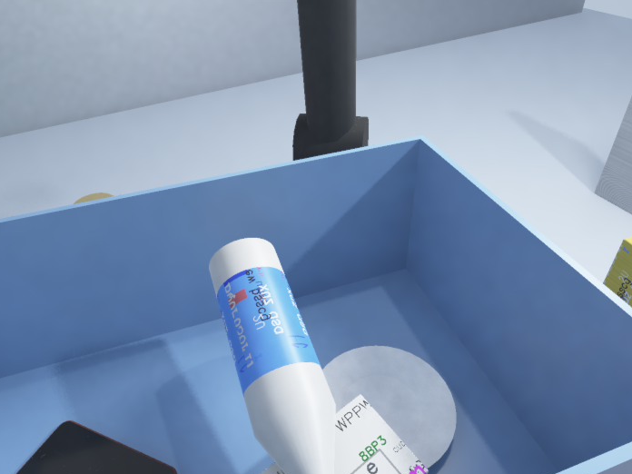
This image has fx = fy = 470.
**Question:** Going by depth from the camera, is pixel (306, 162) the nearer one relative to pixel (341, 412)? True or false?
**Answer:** false

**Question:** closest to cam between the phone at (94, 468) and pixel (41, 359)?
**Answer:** the phone at (94, 468)

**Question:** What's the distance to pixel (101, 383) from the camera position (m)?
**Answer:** 0.571 metres

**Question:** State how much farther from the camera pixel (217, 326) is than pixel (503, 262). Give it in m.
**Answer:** 0.158 metres

